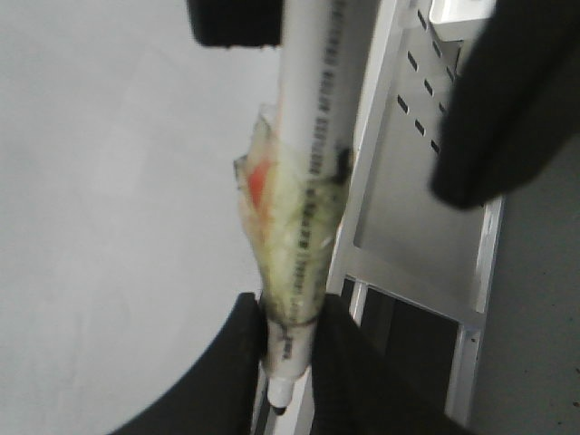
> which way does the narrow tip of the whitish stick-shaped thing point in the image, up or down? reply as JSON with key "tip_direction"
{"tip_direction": "down"}
> how far away is the white marker @ (313, 109) from the spot at pixel (177, 120)
Report lengths in cm.
It's about 12.6 cm.
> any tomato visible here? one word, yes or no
No
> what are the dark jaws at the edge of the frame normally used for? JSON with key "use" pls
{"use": "gripping objects"}
> Between the white marker @ (313, 109) and the spot at pixel (177, 120), which is at greater depth?
The spot at pixel (177, 120), by depth.
> The spot at pixel (41, 264) and the spot at pixel (202, 72): distance? Report lengths in cm.
My estimate is 9.9 cm.
